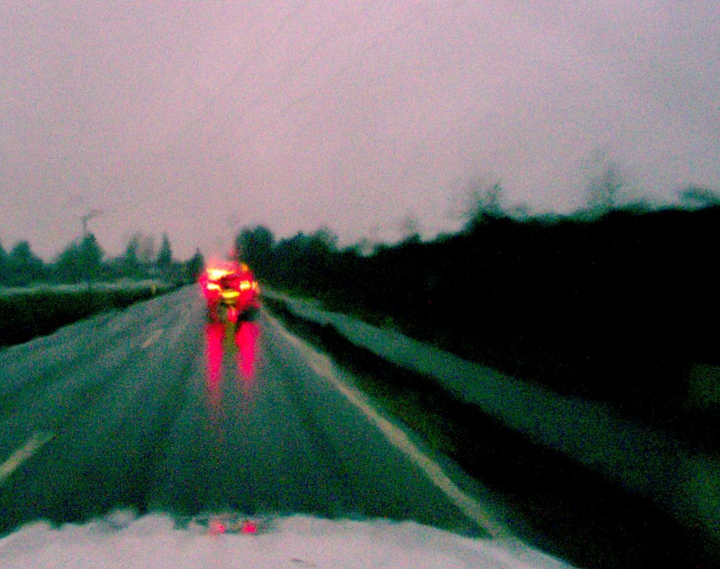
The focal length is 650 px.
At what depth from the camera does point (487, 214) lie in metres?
47.1

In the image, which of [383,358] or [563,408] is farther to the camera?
[383,358]

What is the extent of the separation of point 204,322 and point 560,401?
14.6 metres

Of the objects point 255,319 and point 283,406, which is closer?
point 283,406

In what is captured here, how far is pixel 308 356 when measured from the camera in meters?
12.4

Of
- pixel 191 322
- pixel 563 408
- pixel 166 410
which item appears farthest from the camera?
pixel 191 322

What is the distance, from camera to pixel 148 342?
14401 mm

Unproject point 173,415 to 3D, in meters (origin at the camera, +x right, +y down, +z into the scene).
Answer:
(-2.04, 1.42, 6.86)

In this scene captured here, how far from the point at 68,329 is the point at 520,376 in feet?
46.9

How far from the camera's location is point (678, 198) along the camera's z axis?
27122mm

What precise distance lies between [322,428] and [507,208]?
39664mm

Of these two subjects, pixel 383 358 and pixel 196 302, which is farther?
pixel 196 302

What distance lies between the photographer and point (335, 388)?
362 inches

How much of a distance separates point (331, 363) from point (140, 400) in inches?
183

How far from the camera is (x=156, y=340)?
1582 centimetres

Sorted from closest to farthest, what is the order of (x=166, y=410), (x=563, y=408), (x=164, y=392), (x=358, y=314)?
1. (x=166, y=410)
2. (x=164, y=392)
3. (x=563, y=408)
4. (x=358, y=314)

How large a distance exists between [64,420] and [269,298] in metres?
15.9

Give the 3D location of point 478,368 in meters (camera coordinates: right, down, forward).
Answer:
(1.98, 1.44, 12.20)

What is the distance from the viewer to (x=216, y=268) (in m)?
21.8

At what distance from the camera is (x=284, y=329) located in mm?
17480

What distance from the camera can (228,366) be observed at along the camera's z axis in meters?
21.8

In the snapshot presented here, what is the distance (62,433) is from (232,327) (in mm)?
16306

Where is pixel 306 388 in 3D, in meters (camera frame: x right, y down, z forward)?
(-0.74, 1.34, 8.60)
